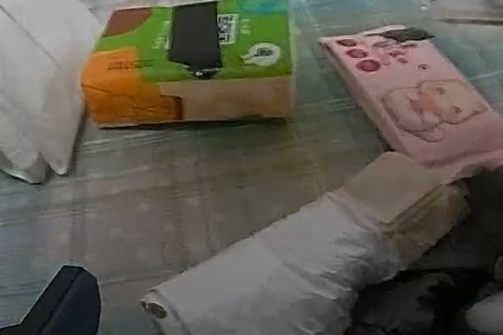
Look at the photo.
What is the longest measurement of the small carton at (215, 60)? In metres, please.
Approx. 0.071 meters

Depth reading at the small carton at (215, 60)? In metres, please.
Approx. 0.170 meters

